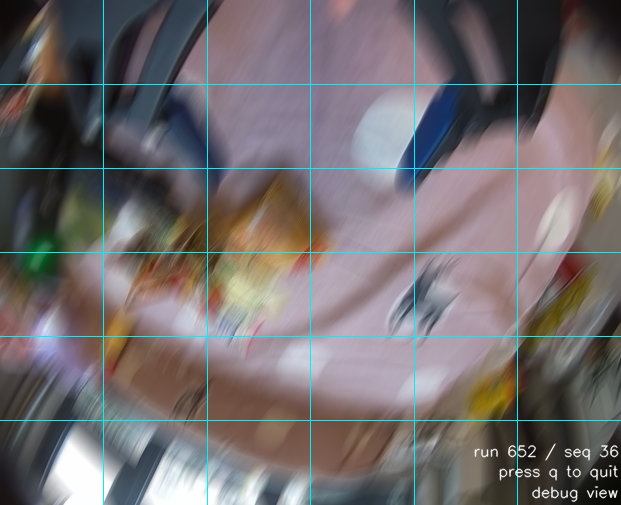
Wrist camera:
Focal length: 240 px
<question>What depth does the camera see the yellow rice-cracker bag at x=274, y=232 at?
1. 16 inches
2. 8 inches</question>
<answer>2.</answer>
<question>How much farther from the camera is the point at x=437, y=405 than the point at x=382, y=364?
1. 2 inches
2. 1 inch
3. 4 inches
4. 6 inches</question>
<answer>3.</answer>
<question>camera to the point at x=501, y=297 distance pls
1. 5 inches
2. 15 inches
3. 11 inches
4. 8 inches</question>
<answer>4.</answer>
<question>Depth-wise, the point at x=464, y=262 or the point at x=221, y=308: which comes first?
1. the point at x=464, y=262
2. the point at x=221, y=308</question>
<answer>1.</answer>
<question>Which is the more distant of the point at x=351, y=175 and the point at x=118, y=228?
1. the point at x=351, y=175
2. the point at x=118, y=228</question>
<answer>2.</answer>
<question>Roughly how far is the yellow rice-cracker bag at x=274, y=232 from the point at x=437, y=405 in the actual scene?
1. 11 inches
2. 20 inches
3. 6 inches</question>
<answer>2.</answer>
